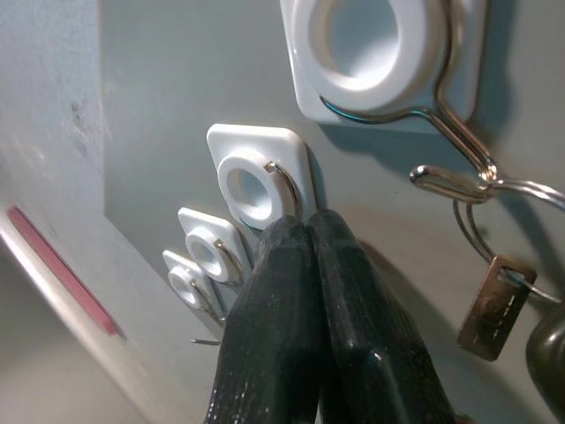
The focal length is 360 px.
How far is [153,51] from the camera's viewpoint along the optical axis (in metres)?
0.136

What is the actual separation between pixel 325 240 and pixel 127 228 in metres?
0.220

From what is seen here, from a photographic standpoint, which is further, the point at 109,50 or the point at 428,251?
the point at 109,50

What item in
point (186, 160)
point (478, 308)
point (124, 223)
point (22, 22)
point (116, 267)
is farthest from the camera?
point (116, 267)

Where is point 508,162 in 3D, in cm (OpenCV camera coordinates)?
(4.5, -0.9, 7.2)

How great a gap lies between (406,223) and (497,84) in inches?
1.63

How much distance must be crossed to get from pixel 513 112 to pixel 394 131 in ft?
0.077

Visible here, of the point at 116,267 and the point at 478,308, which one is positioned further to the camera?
the point at 116,267

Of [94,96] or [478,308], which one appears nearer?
[478,308]

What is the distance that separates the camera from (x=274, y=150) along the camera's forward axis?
0.112m

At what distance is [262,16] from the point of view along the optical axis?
0.298 feet

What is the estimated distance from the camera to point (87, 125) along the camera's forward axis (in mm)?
223

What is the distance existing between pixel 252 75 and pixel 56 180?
0.305 m

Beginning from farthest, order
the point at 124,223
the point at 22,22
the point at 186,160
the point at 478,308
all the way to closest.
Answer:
the point at 124,223 > the point at 22,22 > the point at 186,160 > the point at 478,308

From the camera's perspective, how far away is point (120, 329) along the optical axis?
560 millimetres

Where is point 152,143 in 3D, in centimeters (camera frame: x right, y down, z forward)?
(-6.2, -3.1, 17.5)

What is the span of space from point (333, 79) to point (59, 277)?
65.7cm

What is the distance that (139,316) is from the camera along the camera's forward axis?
0.416 metres

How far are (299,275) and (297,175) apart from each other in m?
0.050

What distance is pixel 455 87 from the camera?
0.070 m

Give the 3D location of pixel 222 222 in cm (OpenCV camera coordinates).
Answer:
(-2.6, 0.6, 15.9)

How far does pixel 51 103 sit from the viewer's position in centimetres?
24.8

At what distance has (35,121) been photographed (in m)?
0.293
